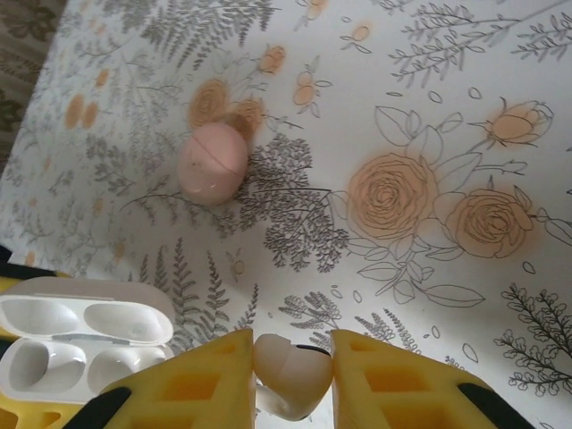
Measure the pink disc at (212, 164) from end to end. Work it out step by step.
True span ≈ 4.7 cm
Opposite edges: (212, 122), (212, 204)
Span in pixels = 204 − 122 = 82 px
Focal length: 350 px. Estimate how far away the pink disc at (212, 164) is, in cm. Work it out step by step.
Distance from the camera = focal length × true span ÷ span in pixels = 350 × 4.7 ÷ 82 = 20.1 cm
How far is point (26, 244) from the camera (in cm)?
37.4
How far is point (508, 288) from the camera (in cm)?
12.4
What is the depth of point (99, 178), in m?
0.308
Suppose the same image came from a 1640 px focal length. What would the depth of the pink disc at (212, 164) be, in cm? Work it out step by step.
Distance from the camera = focal length × true span ÷ span in pixels = 1640 × 4.7 ÷ 82 = 94.0 cm
